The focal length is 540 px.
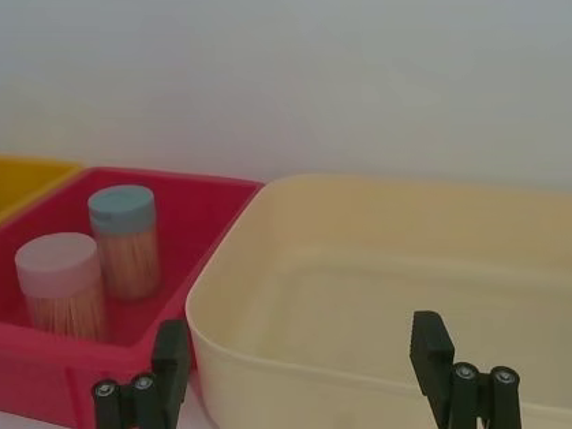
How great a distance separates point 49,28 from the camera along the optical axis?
1.767ft

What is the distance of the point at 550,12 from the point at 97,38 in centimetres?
41.7

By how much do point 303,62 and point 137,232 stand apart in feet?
0.734

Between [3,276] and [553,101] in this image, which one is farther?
[553,101]

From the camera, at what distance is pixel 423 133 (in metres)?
0.505

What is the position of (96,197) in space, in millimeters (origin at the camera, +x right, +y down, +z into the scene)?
(-147, -13, 413)

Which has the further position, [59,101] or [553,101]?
[59,101]

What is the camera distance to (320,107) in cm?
51.6

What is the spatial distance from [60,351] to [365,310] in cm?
23.7

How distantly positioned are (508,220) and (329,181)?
15.8 cm

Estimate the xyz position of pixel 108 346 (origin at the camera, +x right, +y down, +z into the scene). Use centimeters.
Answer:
(-9.2, 6.8, 27.8)

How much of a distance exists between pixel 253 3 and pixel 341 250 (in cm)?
24.1

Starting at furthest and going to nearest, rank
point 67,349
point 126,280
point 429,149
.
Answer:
point 429,149 → point 126,280 → point 67,349

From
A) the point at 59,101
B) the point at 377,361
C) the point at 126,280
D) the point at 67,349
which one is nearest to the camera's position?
the point at 67,349

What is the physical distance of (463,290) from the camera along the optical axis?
457mm

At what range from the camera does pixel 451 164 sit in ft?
1.678

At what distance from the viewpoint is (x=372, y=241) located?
1.631ft

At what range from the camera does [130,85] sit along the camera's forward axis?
0.545 metres

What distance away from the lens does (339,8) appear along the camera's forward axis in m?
0.477

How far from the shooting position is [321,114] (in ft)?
1.700

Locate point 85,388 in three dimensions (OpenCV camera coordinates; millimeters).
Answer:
(-109, 95, 290)

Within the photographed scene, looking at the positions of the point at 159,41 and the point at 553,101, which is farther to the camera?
the point at 159,41

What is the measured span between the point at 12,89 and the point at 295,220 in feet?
1.139
